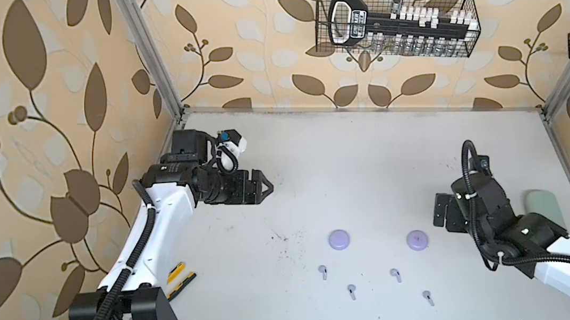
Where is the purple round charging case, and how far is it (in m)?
(339, 239), 0.941 m
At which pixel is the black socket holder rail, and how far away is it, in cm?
(351, 22), 84.9 cm
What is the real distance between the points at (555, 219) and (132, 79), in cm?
114.2
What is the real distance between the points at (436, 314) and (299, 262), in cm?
32.4
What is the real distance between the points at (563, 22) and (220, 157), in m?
0.918
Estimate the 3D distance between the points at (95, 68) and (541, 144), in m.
1.187
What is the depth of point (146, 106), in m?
1.134
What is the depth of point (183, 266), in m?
0.902
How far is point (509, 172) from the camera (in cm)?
109.0
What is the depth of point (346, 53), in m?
1.108
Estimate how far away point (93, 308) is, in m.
0.409
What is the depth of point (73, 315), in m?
0.407
